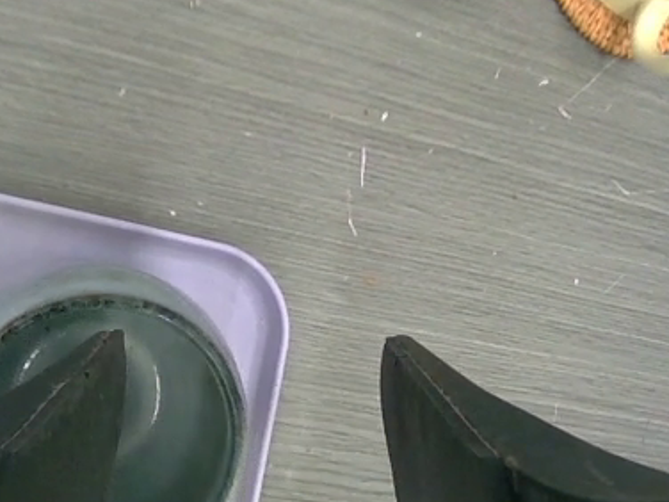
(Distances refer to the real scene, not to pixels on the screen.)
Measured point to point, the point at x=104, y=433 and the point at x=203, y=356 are 0.069 meters apart.
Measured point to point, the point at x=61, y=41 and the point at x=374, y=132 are 0.135 meters apart.
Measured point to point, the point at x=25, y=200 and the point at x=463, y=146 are 0.191 meters apart.
